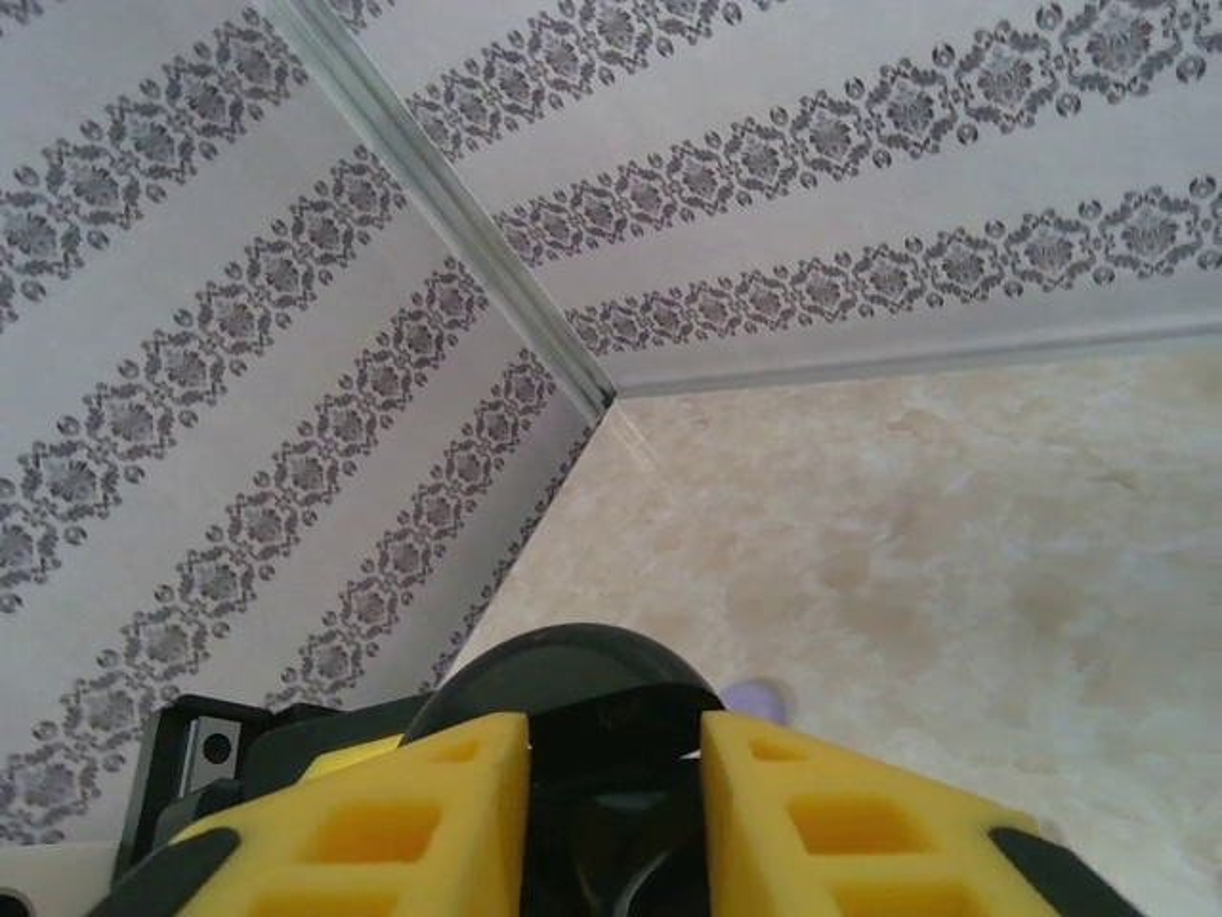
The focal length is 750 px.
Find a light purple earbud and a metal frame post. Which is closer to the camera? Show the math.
Light purple earbud: pixel (758, 696), depth ~ 49.6 cm
Metal frame post: pixel (438, 209), depth ~ 77.6 cm
Comparison: 49.6 < 77.6
Answer: light purple earbud
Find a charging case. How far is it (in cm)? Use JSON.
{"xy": [575, 669], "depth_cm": 9.7}
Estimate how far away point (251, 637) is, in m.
0.649
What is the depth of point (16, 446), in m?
0.531
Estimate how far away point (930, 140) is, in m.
0.516
